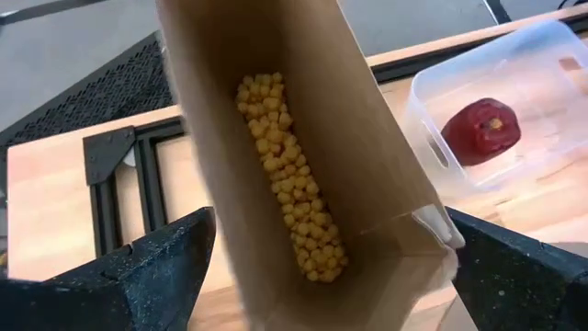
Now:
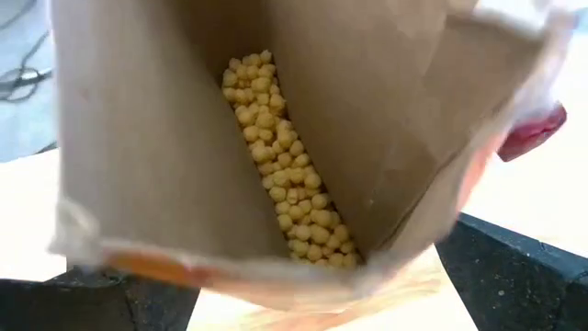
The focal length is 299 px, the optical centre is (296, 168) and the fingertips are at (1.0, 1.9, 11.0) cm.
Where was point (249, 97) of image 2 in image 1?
[260, 112]
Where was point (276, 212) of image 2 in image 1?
[282, 213]
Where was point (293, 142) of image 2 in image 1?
[298, 156]
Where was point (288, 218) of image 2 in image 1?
[291, 217]
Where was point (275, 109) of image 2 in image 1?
[283, 126]
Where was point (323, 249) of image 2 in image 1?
[318, 242]
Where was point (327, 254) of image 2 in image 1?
[321, 245]
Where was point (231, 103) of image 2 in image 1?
[244, 115]
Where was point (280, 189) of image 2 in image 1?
[286, 194]
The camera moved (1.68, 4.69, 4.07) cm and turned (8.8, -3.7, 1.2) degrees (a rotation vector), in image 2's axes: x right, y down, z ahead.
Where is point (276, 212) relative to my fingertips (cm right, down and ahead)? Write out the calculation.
Same point in image 1: (282, 213)
Lens distortion: small
Corrected for the turn = (282, 213) rotated by (-8.8, 3.7, -1.2) degrees = (303, 262)
Shift in y = 262 - 212 = 50 px
Pixels from centre = 262 - 168 = 94 px
Depth = (focal length * move down - pixels from centre * move ahead) / shift = (299 * 4.69 - 94 * 4.07) / 50 = (1402.31 - 382.58) / 50 = 1019.73 / 50 = 20.4 cm
Right of the camera = (x - centre x) * depth / focal length = (276 - 296) * 20.4 / 299 = -1.4 cm
Down from the camera = (y - centre y) * depth / focal length = (212 - 168) * 20.4 / 299 = 3.0 cm
From the fingertips = (right, down, depth) - fingertips = (-1.4, 3.0, 20.4) - (1.0, 1.9, 11.0) = (-2.4, 1.1, 9.4) cm
Would closing now pinch that exact spot? no
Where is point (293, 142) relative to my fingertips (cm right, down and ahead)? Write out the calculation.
Same point in image 1: (298, 156)
Lens distortion: small
Corrected for the turn = (298, 156) rotated by (-8.8, 3.7, -1.2) degrees = (318, 202)
Shift in y = 202 - 142 = 60 px
Pixels from centre = 202 - 168 = 34 px
Depth = (focal length * move down - pixels from centre * move ahead) / shift = (299 * 4.69 - 34 * 4.07) / 60 = (1402.31 - 138.38) / 60 = 1263.93 / 60 = 21.1 cm
Right of the camera = (x - centre x) * depth / focal length = (293 - 296) * 21.1 / 299 = -0.2 cm
Down from the camera = (y - centre y) * depth / focal length = (142 - 168) * 21.1 / 299 = -1.8 cm
From the fingertips = (right, down, depth) - fingertips = (-0.2, -1.8, 21.1) - (1.0, 1.9, 11.0) = (-1.2, -3.7, 10.1) cm
Would closing now pinch that exact spot? no
